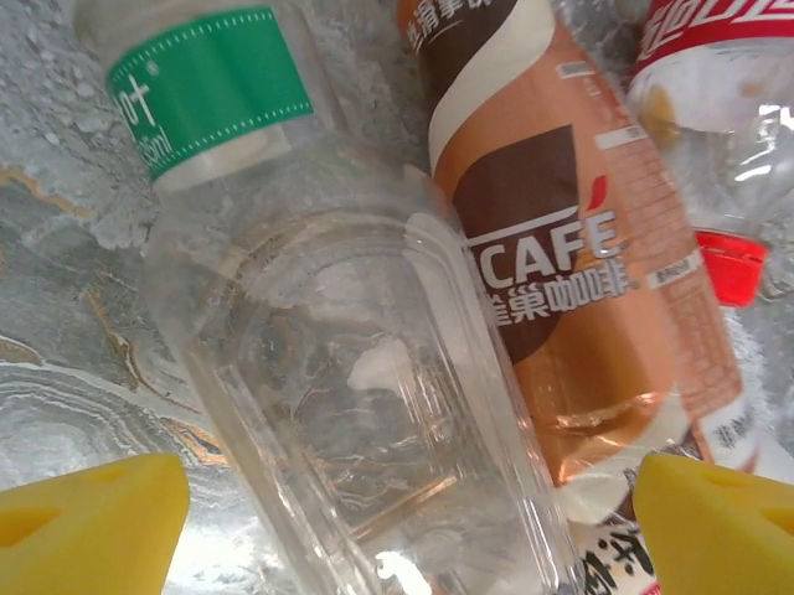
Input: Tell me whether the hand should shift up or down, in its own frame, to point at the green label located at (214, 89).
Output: up
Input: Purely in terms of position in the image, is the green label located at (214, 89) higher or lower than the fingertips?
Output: higher
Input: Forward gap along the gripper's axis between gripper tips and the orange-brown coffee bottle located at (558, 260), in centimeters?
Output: 2.6
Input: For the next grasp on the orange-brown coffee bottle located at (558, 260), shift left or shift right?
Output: right
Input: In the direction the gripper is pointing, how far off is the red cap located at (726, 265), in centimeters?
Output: 5.3
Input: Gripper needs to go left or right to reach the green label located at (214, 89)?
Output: left
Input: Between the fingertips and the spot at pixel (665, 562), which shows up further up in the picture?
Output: the fingertips
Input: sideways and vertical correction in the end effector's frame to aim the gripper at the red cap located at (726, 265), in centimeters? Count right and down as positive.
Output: [8.5, -2.3]
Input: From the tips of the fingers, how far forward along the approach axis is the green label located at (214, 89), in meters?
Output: 0.015
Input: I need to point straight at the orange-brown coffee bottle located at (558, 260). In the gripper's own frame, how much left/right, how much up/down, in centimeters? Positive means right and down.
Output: [3.1, -3.5]
